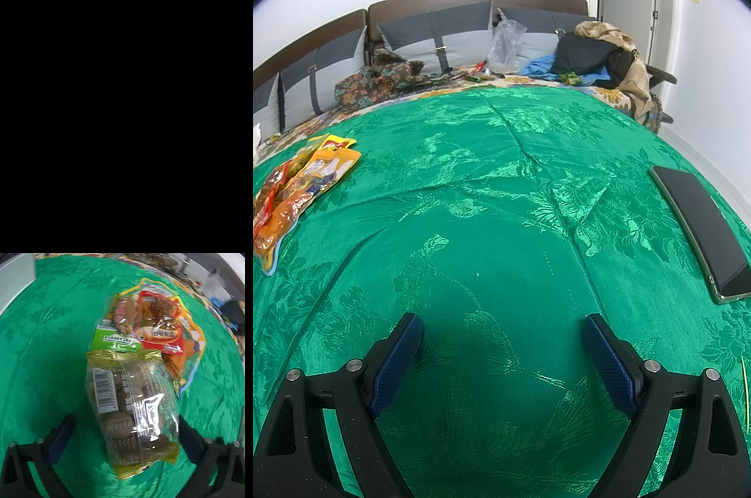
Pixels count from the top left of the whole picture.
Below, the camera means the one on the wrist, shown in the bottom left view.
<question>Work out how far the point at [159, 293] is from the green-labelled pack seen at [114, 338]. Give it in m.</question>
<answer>About 0.168 metres.</answer>
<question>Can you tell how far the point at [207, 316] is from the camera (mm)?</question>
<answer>About 317 millimetres.</answer>
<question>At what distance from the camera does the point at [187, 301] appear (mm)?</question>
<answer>About 287 millimetres.</answer>
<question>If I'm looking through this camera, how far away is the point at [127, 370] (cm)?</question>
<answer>About 9.0 centimetres.</answer>
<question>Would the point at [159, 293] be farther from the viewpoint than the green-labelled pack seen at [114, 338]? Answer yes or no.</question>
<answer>Yes.</answer>
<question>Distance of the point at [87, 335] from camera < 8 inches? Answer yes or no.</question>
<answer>Yes.</answer>
